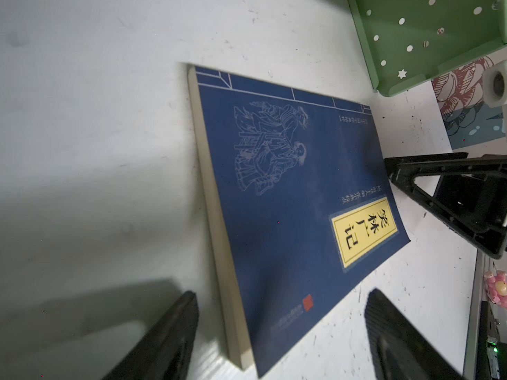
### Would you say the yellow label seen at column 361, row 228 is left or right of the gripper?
That's right.

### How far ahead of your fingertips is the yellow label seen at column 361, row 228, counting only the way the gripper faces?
7.7 centimeters.

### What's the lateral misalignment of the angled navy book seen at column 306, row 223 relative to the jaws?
Should be 1.5 centimeters right.

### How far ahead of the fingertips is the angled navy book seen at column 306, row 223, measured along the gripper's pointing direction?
Something like 4.6 centimeters.

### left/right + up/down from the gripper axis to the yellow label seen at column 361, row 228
You'd move 6.2 centimeters right and 3.0 centimeters down.

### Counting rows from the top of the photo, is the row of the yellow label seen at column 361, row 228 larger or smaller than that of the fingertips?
The row number is smaller for the yellow label seen at column 361, row 228.

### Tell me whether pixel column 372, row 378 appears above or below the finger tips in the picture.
In the picture, pixel column 372, row 378 is below the finger tips.

